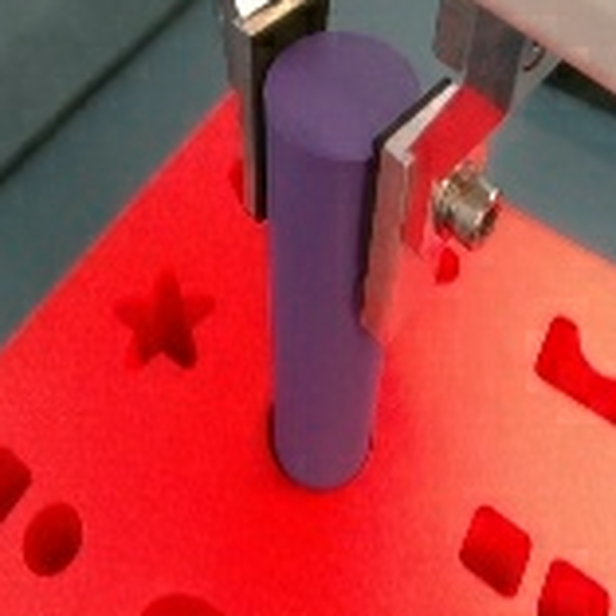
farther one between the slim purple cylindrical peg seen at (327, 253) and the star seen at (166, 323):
the star
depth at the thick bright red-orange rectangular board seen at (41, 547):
18.9 centimetres
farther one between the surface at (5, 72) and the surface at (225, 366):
the surface at (5, 72)
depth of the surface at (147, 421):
20.4 centimetres
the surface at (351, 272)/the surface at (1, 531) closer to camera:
the surface at (351, 272)
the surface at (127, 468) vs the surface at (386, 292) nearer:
the surface at (386, 292)
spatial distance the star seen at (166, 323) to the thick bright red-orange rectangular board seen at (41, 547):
8.2 centimetres
